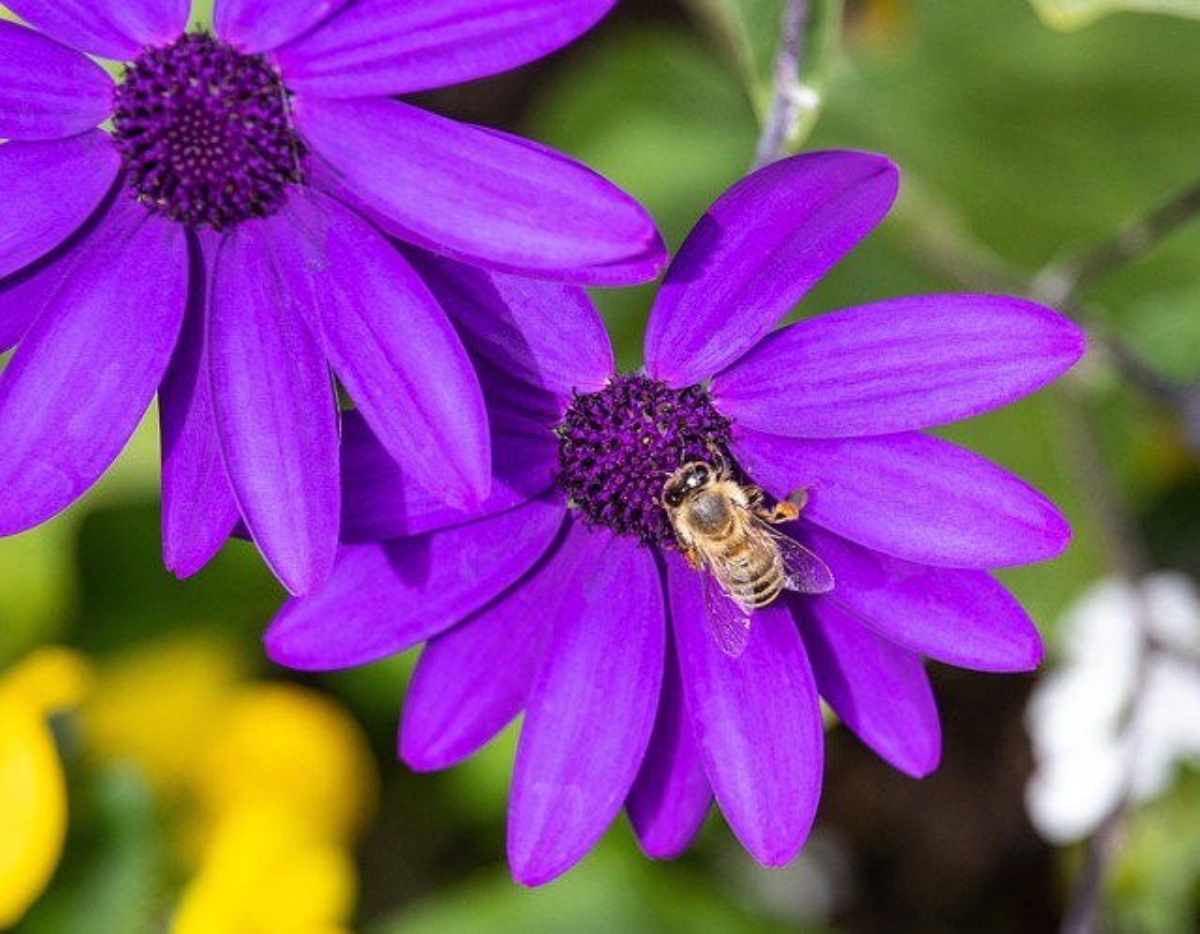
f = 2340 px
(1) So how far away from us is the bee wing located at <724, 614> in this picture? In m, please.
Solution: 0.195 m
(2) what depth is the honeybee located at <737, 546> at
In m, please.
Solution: 0.194 m
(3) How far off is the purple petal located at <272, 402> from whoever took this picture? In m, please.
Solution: 0.185 m
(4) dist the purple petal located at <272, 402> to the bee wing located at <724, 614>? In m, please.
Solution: 0.042 m
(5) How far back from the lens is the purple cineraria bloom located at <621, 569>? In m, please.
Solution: 0.200 m
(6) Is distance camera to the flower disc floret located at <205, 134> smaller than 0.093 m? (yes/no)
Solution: no
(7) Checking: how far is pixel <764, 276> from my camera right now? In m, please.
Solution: 0.185 m
